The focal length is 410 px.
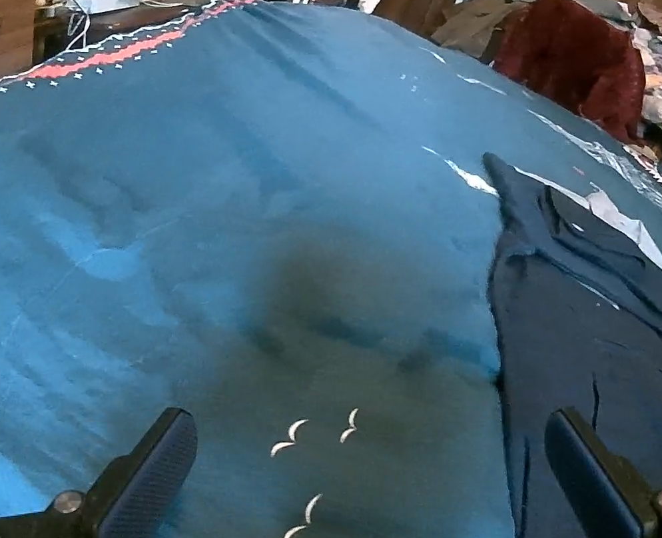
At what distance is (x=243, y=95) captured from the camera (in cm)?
34.7

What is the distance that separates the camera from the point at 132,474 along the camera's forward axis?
0.240 feet

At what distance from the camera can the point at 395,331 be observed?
196 mm

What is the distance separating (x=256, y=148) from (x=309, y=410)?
0.651 ft

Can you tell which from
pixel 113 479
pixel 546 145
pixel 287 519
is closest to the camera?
pixel 113 479

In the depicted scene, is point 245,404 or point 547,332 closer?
point 245,404

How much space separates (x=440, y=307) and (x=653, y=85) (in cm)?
184.2

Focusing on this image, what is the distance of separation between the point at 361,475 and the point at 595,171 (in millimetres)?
761

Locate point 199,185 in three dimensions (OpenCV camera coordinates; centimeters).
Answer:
(-8.0, -5.1, 23.8)

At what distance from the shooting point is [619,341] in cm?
25.1

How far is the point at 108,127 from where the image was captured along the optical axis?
25.9cm

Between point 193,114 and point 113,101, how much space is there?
73mm

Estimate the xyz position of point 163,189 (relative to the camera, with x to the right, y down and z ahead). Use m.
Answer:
(-0.099, -0.048, 0.227)

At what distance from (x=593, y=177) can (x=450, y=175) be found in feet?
1.44

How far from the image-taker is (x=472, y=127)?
52.5cm

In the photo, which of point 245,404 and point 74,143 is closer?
point 245,404

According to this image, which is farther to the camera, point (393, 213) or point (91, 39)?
point (91, 39)

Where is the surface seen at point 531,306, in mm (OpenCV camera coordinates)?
(128, 22, 242)

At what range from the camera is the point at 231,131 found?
296 millimetres

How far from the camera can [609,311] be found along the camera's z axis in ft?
0.91

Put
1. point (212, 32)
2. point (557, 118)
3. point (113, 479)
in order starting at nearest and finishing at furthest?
point (113, 479), point (212, 32), point (557, 118)

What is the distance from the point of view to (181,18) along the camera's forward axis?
1.554ft

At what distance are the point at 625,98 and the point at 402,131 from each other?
140.5 centimetres
